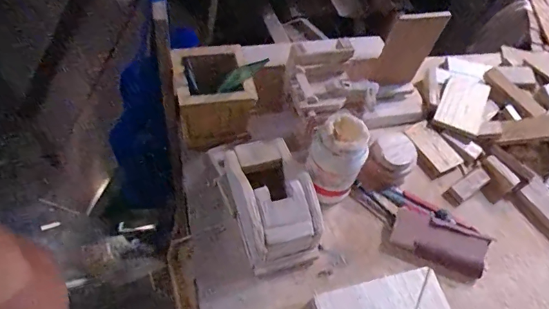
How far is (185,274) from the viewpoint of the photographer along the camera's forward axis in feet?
3.384

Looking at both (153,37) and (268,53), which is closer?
(153,37)

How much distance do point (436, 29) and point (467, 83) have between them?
19.6 centimetres

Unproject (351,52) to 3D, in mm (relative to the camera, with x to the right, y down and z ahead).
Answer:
(117, -157, 623)

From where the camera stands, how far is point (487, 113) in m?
0.730

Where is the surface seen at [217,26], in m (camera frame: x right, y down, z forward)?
(-0.152, -0.344, 1.106)

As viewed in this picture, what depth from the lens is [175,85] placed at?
564 mm

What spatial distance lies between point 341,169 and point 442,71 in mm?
389

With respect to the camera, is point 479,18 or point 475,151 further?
point 479,18

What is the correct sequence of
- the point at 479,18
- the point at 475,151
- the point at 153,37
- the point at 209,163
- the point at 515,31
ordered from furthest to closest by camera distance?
the point at 479,18 → the point at 515,31 → the point at 475,151 → the point at 209,163 → the point at 153,37

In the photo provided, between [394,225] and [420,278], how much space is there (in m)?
0.083

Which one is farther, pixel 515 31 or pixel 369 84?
pixel 515 31

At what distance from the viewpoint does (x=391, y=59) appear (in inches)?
26.20

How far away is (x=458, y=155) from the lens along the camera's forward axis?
0.674 meters

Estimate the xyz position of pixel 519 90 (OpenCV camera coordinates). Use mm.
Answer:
(469, -123, 766)

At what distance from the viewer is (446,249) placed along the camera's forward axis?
577 millimetres

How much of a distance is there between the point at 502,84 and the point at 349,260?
1.554ft

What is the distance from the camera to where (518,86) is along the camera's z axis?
77.8cm

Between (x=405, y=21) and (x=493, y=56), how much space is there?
0.384 metres

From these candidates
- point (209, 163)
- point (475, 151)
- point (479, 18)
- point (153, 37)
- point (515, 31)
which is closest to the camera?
point (153, 37)

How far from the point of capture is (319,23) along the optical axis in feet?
3.626

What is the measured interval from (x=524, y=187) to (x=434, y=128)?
170mm

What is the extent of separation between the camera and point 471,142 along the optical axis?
0.698 m
